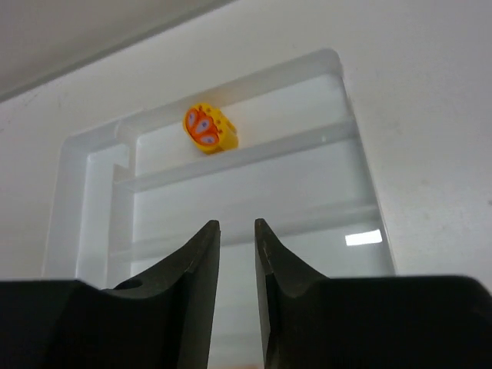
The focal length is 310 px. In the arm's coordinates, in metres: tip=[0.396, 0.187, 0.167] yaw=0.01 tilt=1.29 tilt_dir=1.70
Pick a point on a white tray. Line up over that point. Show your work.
White tray: pixel (137, 190)
Where the gripper would land: (304, 264)
Gap right in the picture: about -0.189 m
Gap up in the picture: about 0.095 m
Picture right, in the arm's axes = (cos(yaw), sin(yaw)) = (cos(0.01), sin(0.01)) = (1.000, 0.010)
Picture up, in the arm's axes = (-sin(yaw), cos(yaw)) = (-0.010, 1.000)
Move = gap right * picture right + gap up * picture up = -0.189 * (1.000, 0.010) + 0.095 * (-0.010, 1.000) = (-0.190, 0.093) m
Goal = tip + move = (0.396, 0.187) + (-0.190, 0.093) = (0.206, 0.280) m
Distance to move = sqrt((-0.190)^2 + 0.093^2) = 0.212 m
Lined up before moving (within 0.02 m)? 0.212 >= 0.02, so no
